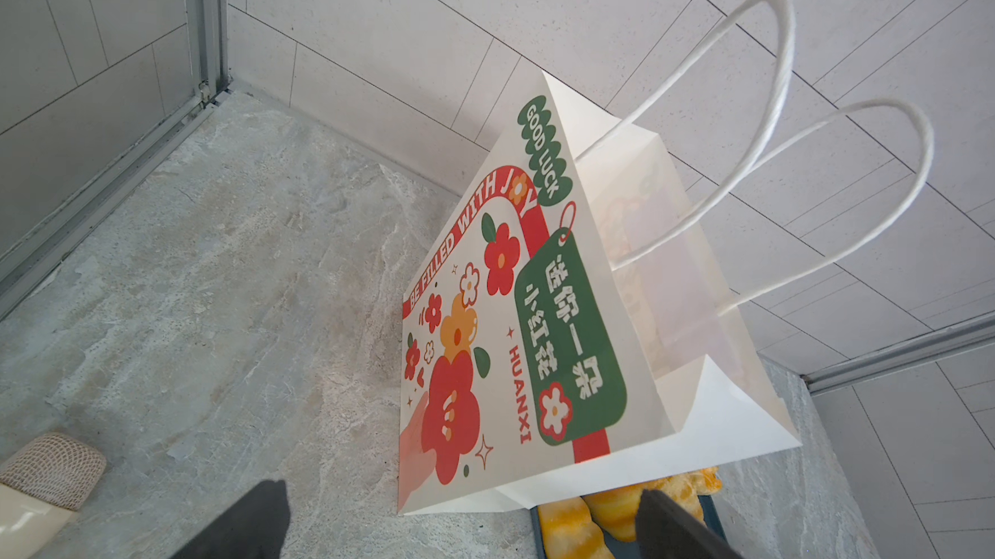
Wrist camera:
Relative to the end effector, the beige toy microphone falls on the left.
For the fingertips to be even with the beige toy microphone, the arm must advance 7.3 cm.
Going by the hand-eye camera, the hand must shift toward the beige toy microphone down.
